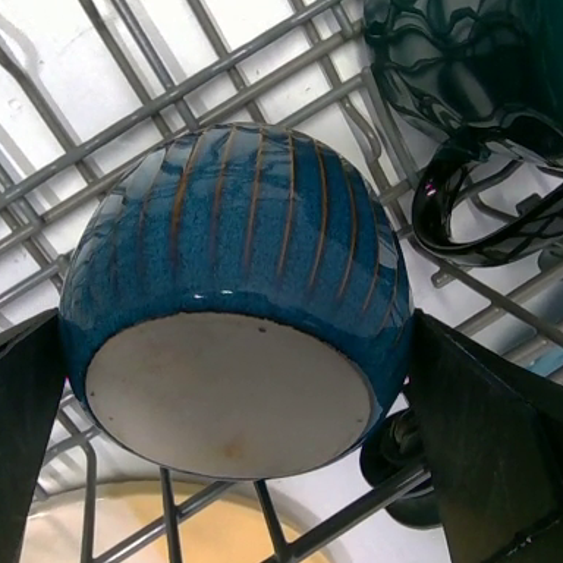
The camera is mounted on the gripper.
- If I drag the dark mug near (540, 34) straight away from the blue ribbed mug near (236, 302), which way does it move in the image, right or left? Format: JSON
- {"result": "right"}
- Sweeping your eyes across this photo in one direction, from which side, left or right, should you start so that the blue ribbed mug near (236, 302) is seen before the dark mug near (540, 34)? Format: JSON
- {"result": "left"}
